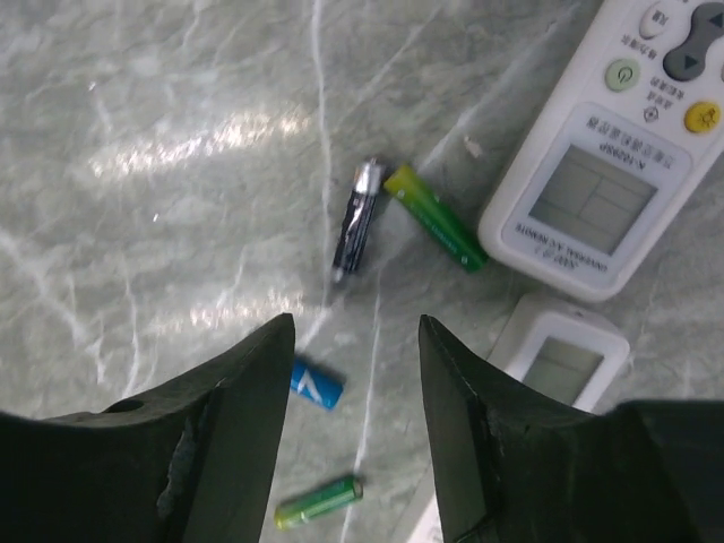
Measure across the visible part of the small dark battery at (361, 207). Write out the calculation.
Physical size ≈ 4.2 cm
Edges: (343, 277), (374, 158)
Size in pixels = √((374 − 343)² + (277 − 158)²) = 123 px
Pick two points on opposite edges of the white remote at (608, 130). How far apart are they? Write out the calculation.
Physical size ≈ 4.9 cm
Edges: (550, 96), (699, 183)
Size in pixels = √((699 − 550)² + (183 − 96)²) = 173 px
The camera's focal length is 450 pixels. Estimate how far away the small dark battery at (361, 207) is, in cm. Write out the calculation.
Depth = focal length × physical size / size in pixels = 450 × 4.2 / 123 = 15.4 cm
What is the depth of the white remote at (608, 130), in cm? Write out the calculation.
Depth = focal length × physical size / size in pixels = 450 × 4.9 / 173 = 12.7 cm
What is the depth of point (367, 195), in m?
0.146
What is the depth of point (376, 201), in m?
0.154
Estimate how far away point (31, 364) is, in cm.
18.9
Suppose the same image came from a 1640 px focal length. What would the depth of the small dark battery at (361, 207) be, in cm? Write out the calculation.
Depth = focal length × physical size / size in pixels = 1640 × 4.2 / 123 = 56.0 cm
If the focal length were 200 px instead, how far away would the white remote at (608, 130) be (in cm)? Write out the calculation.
Depth = focal length × physical size / size in pixels = 200 × 4.9 / 173 = 5.7 cm
